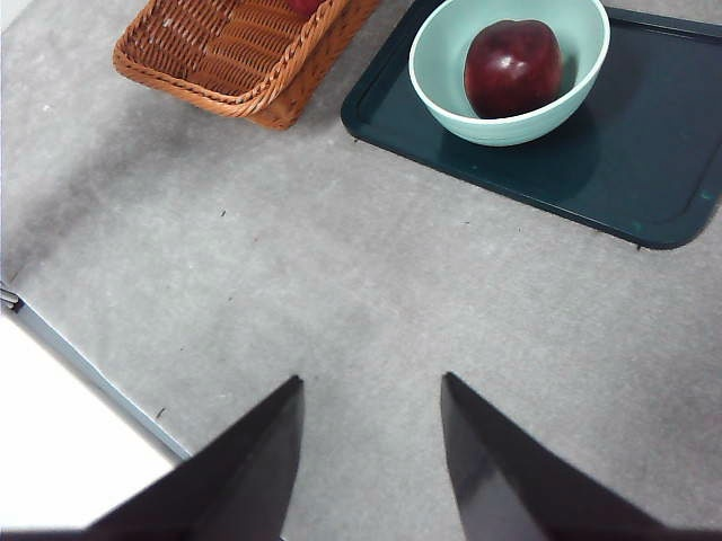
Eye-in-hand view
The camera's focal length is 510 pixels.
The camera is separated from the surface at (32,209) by four hundred ninety-eight millimetres.
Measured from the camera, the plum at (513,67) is three hundred fifteen millimetres away.
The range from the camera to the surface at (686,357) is two hundred seventy-three millimetres.
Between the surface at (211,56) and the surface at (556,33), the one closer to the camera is the surface at (556,33).
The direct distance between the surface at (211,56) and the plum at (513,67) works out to three hundred five millimetres.
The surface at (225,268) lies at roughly three hundred ninety-four millimetres from the camera.
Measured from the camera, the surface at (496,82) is three hundred twenty-three millimetres away.
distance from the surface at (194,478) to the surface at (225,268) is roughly three hundred twenty-nine millimetres
